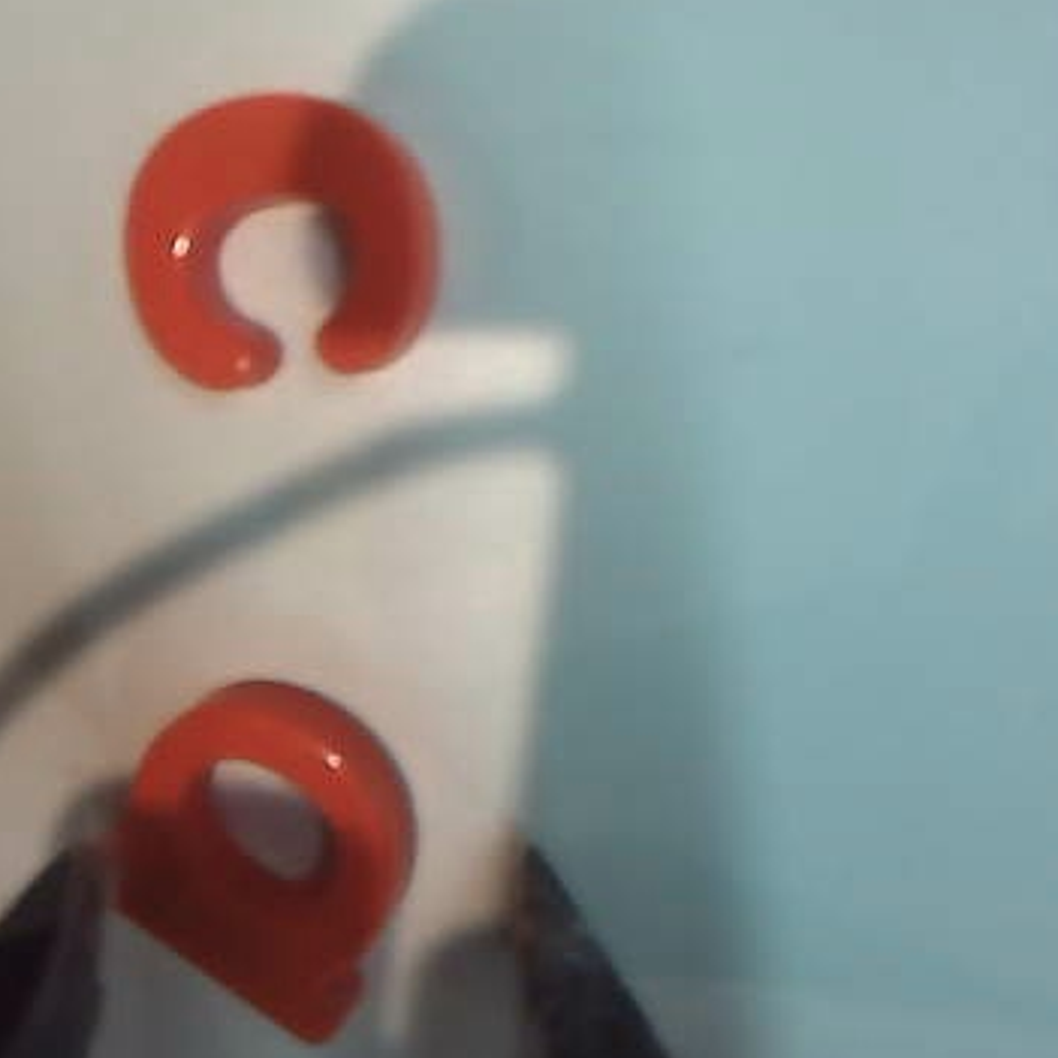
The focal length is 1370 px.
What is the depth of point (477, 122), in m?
0.100
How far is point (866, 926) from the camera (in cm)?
9.6
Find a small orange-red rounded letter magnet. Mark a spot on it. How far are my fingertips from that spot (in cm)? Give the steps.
Where the fingertips would meet: at (308, 879), depth ≈ 9.6 cm
Small orange-red rounded letter magnet: at (287, 938), depth ≈ 10.3 cm
Forward = object depth - fingertip depth = 10.3 - 9.6 = 0.7 cm
Right of the fingertips ≈ -0.2 cm
Down from the fingertips ≈ 0.7 cm
Distance = sqrt(forward^2 + right^2 + down^2) = sqrt(0.7^2 + (-0.2)^2 + 0.7^2) = 1.0 cm
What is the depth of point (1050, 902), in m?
0.093
